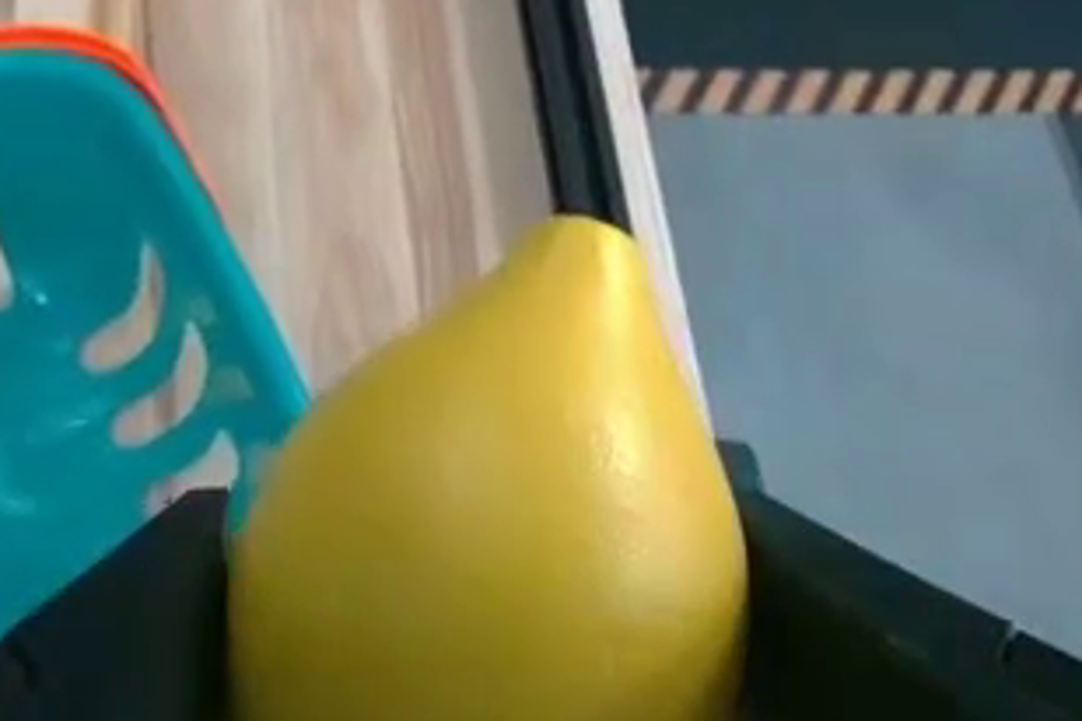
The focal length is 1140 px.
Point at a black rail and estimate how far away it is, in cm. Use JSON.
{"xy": [544, 36], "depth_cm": 42.1}
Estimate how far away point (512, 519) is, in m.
0.08
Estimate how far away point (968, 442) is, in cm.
140.4
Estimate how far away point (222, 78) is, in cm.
40.4
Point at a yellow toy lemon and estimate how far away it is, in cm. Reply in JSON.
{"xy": [481, 610], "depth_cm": 8.2}
